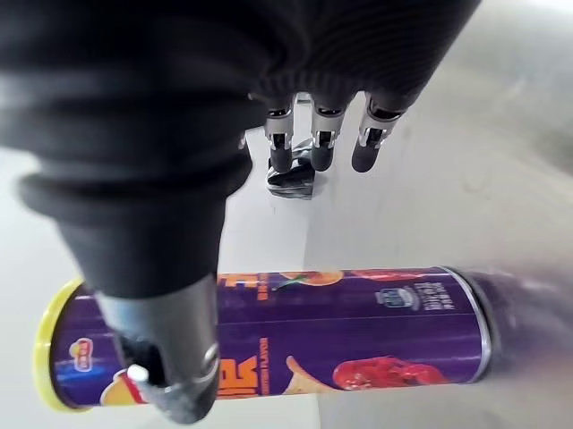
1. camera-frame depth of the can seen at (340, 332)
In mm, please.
135 mm.
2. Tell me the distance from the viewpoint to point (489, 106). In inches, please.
6 in.
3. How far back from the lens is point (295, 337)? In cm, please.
13 cm.
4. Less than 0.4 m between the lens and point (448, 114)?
Yes.
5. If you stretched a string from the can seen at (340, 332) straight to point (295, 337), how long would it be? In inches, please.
1 in.
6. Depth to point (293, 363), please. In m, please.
0.13 m.
